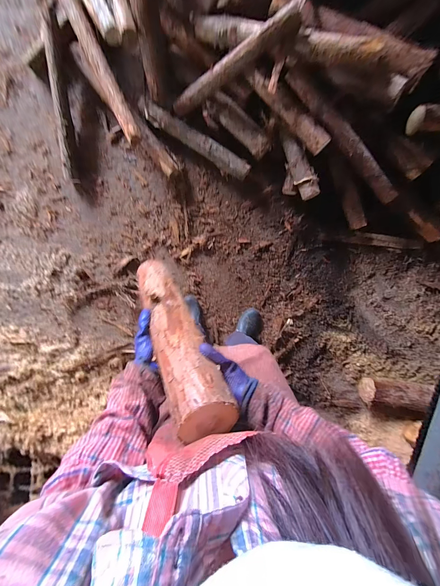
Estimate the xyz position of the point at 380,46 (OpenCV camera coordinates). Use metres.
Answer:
(0.508, -0.780, 0.844)

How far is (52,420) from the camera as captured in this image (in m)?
1.403

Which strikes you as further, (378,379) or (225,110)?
(378,379)

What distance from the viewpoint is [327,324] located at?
133.4 centimetres

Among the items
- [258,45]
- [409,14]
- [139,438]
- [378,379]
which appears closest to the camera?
[139,438]

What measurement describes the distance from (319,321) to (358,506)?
1.259 meters

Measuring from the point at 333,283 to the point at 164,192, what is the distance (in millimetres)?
900

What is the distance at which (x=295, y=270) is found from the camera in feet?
4.198

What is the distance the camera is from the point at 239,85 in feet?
3.398

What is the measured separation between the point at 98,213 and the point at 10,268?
1.631 feet

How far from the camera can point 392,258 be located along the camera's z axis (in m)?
1.281

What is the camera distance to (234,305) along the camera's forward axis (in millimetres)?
1310

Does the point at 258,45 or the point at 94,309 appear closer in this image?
the point at 258,45

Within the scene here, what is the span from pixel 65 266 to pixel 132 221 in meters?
0.382

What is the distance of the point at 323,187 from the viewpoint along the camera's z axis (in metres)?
1.166

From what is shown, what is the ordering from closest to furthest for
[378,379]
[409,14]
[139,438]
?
[139,438] → [409,14] → [378,379]

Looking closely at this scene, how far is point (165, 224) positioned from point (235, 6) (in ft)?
2.697

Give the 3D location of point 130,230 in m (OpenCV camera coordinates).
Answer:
(-0.412, -0.287, 1.226)

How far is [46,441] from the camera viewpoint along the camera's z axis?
1.406 metres

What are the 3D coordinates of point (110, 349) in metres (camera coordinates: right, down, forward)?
(-0.552, 0.284, 1.344)

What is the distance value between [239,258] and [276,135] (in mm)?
535

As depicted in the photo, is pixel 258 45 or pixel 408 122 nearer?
pixel 258 45

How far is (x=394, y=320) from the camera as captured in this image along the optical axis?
135.3cm
